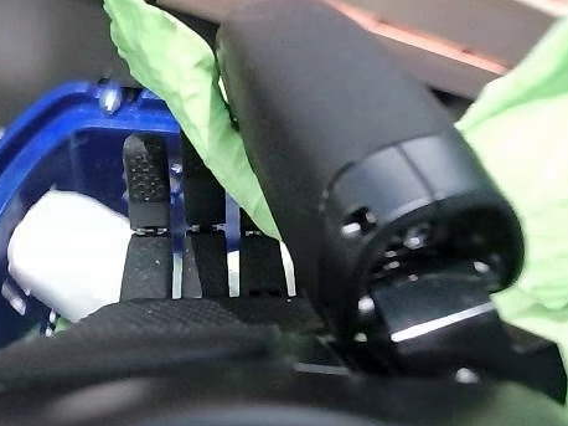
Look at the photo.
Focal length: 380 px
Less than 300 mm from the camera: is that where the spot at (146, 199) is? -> yes
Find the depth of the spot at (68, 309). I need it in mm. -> ~252 mm
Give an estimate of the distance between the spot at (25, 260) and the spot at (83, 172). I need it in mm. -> ~90 mm
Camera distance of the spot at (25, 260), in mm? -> ~232 mm
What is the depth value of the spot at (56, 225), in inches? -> ~9.4 in
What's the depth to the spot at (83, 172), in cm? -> ~29.3 cm
